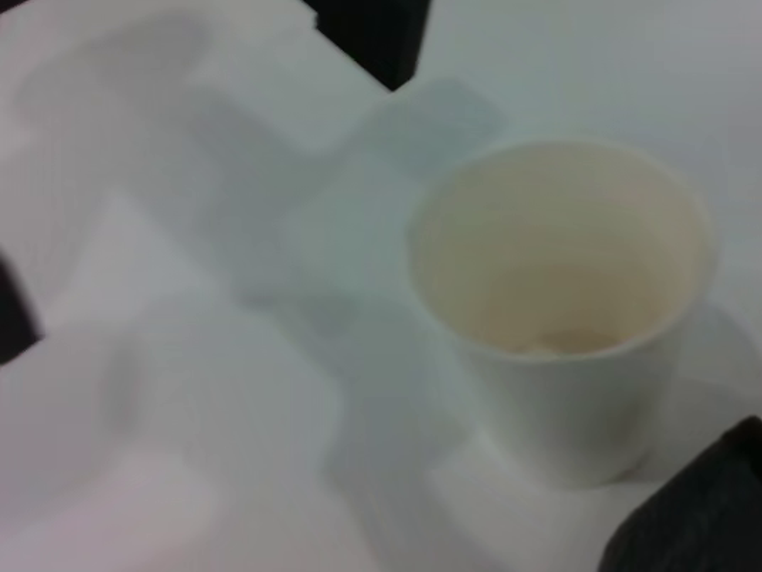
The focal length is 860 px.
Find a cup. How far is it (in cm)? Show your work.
Location: (545, 235)
Edges: (491, 440), (600, 144)
Size in the image = √((600 - 491)² + (440 - 144)²) = 315 px
True size ≈ 9.4 cm
Distance = focal length · true size / size in the image = 860 · 9.4 / 315 = 25.7 cm
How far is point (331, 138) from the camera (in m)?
0.376
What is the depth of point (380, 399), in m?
0.289
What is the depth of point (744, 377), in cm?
27.4
